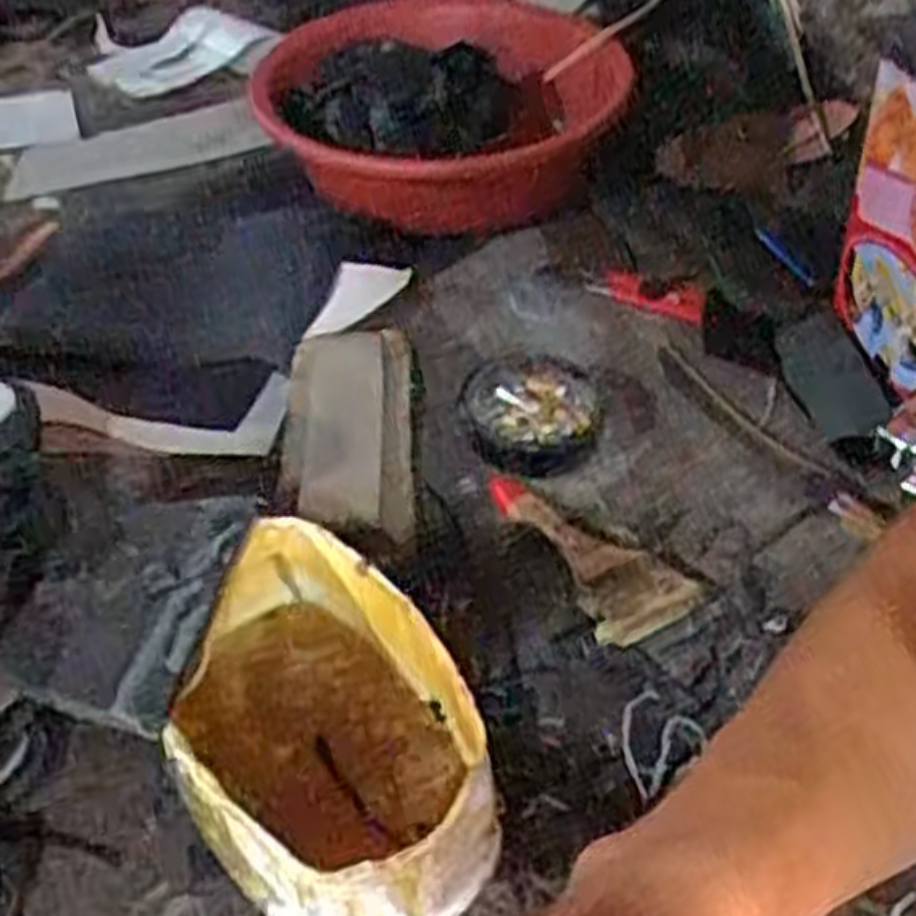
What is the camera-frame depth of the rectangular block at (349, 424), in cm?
79.3
